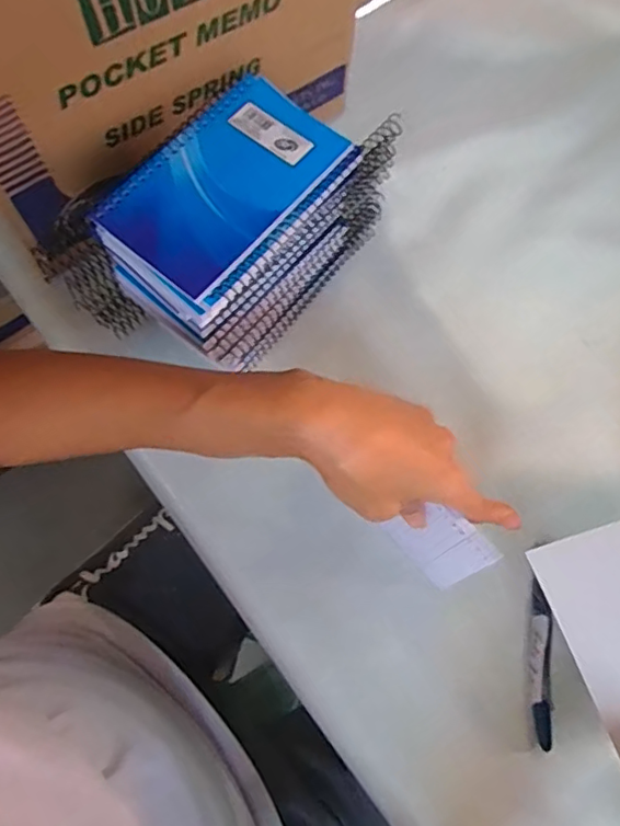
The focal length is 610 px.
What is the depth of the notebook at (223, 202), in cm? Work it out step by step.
Opposite edges: (141, 262), (300, 108)
True span ≈ 12.3 cm
Apparent span = √((300 - 141)² + (262 - 108)²) = 221 px
Depth = focal length · true span / apparent span = 610 · 12.3 / 221 = 34.0 cm
